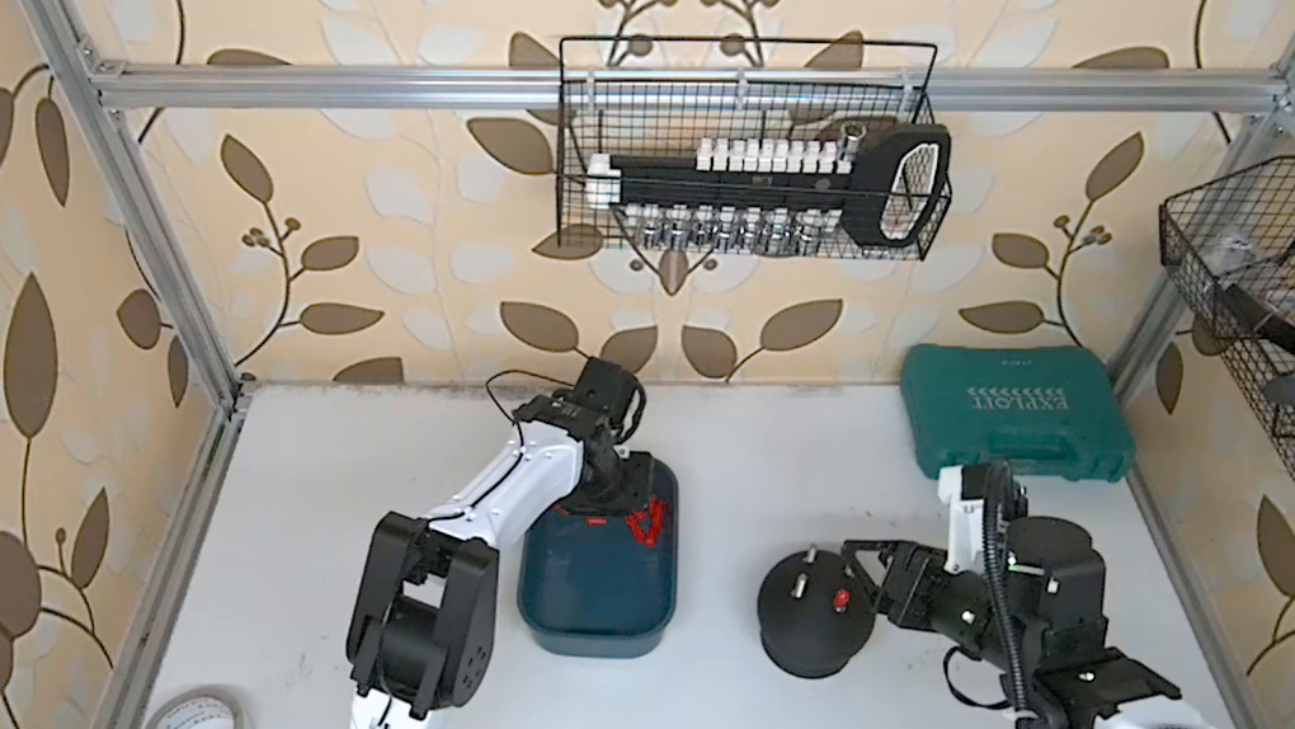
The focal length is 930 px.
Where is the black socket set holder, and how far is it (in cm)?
(781, 193), 86.0 cm
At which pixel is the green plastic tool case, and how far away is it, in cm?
(1042, 410), 113.7 cm
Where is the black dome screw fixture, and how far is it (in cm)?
(803, 614), 90.3 cm
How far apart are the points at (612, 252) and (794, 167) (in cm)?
33.4
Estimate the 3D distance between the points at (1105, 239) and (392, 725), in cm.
96.3
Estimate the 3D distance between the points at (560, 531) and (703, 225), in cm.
39.9
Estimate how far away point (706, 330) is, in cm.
121.3
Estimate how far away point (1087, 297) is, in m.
1.16
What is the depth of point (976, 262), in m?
1.12
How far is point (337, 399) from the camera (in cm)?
122.9
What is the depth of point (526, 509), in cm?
75.0
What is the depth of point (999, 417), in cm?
114.7
